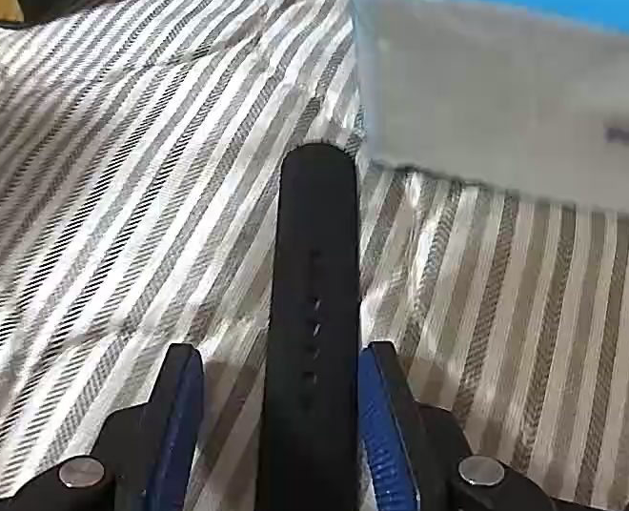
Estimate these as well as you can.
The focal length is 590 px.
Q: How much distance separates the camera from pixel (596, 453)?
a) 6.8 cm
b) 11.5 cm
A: b
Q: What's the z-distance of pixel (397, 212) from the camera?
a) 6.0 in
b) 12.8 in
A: a
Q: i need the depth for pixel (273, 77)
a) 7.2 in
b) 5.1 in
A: a
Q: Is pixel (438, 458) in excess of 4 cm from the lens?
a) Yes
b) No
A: a
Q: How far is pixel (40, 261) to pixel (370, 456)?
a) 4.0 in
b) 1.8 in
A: a
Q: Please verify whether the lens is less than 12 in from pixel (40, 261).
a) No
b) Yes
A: b
